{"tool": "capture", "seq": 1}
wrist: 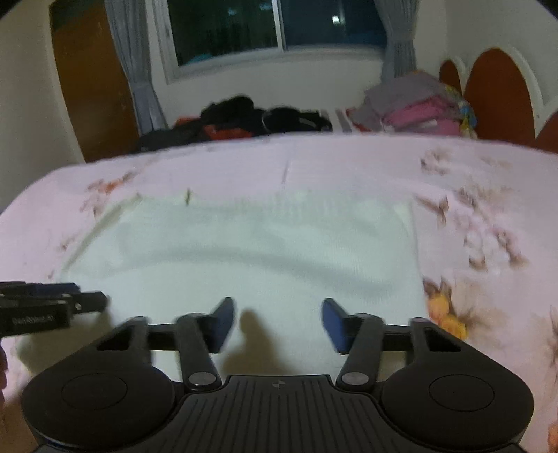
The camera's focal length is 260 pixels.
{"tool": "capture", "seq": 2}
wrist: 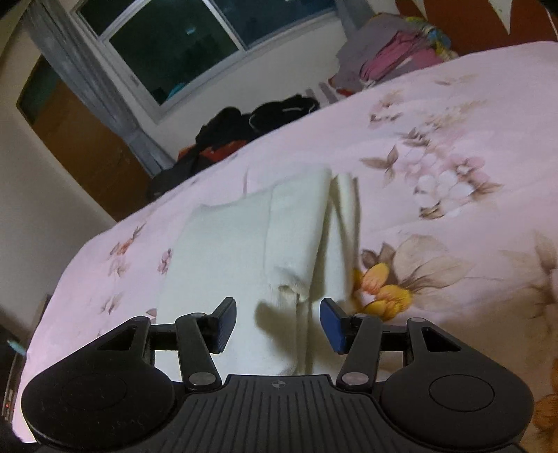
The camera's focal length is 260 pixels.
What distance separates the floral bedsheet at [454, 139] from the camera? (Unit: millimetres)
223 mm
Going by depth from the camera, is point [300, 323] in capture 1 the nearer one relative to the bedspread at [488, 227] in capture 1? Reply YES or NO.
YES
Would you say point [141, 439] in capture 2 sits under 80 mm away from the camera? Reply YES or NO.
YES
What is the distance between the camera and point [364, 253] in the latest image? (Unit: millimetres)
206 mm
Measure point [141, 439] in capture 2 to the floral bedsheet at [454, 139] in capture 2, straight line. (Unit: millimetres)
327 mm
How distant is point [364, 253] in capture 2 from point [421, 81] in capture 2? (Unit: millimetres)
350 mm
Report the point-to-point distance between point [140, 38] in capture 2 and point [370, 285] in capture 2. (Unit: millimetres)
2183 mm
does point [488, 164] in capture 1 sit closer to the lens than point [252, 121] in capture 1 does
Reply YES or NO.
YES
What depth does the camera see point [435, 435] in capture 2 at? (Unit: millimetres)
34 mm
